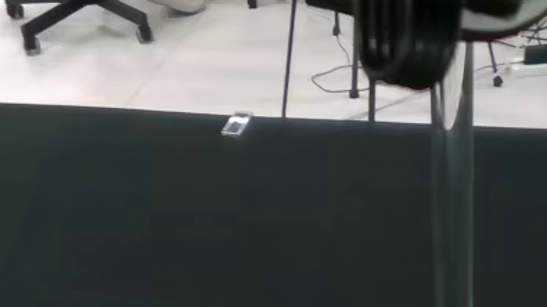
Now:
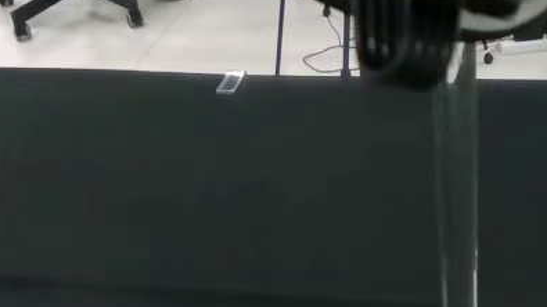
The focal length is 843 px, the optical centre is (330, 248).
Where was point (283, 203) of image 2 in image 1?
[285, 258]
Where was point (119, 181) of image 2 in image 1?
[120, 230]
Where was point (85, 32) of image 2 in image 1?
[94, 47]
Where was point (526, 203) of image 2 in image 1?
[535, 264]
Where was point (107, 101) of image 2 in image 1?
[110, 142]
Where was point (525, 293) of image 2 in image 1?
out of view
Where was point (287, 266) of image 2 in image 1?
out of view
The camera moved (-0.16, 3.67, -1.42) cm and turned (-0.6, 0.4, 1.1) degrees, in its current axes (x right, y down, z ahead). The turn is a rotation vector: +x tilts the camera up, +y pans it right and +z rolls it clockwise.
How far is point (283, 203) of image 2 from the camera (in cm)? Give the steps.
Same point in image 1: (285, 258)
Lens distortion: small
Corrected for the turn = (285, 258) rotated by (0.6, -0.4, -1.1) degrees = (279, 250)
Disparity in y = 250 - 203 = 47 px
Pixels from centre = 250 - 248 = 2 px
Depth = (focal length * move down - pixels from centre * move ahead) / disparity = (843 * 3.67 - 2 * (-1.42)) / 47 = (3093.81 - (-2.84)) / 47 = 3096.65 / 47 = 65.9 cm
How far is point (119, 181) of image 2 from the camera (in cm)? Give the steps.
Same point in image 1: (120, 230)
Lens distortion: small
Corrected for the turn = (120, 230) rotated by (0.6, -0.4, -1.1) degrees = (113, 225)
Disparity in y = 225 - 181 = 44 px
Pixels from centre = 225 - 248 = -23 px
Depth = (focal length * move down - pixels from centre * move ahead) / disparity = (843 * 3.67 - (-23) * (-1.42)) / 44 = (3093.81 - 32.66) / 44 = 3061.15 / 44 = 69.6 cm
